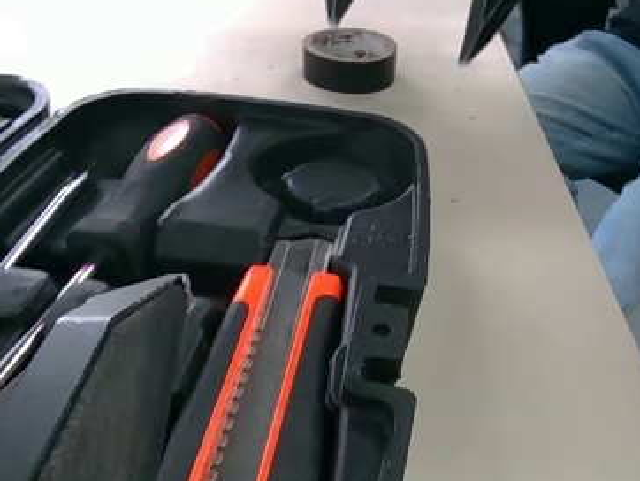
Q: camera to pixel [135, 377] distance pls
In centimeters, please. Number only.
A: 8.2
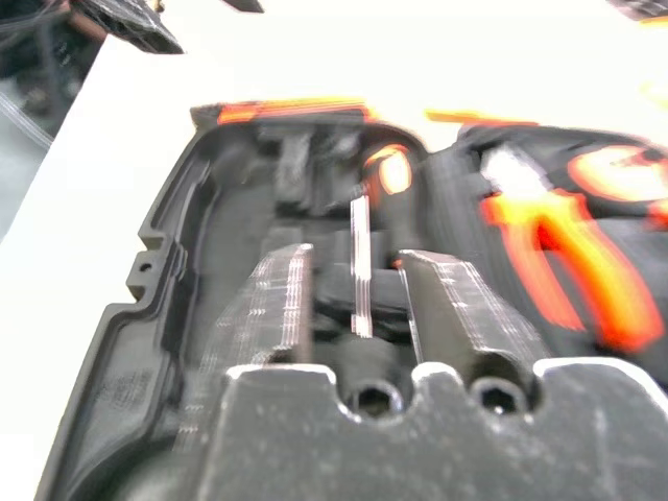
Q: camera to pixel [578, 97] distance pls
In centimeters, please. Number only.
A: 36.3
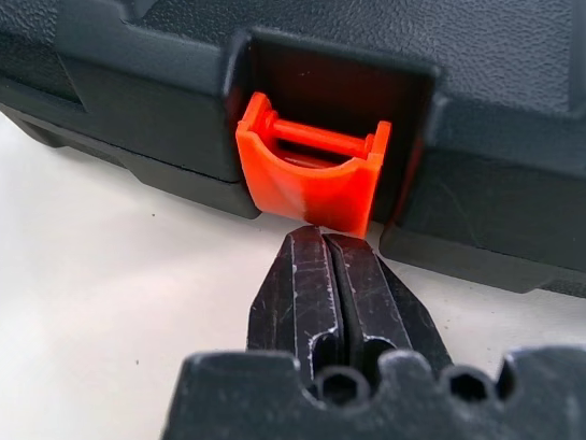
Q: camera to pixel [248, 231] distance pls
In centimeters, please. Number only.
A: 11.9
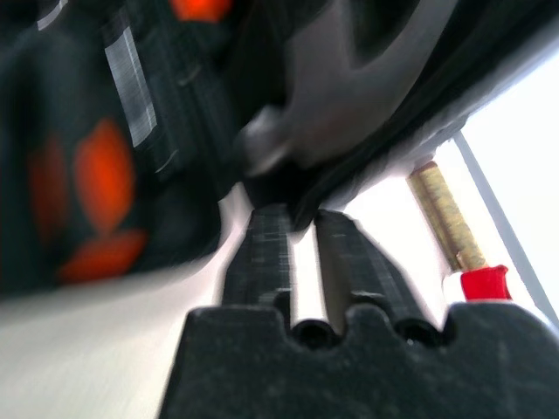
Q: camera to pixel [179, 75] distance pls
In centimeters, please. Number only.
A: 16.0
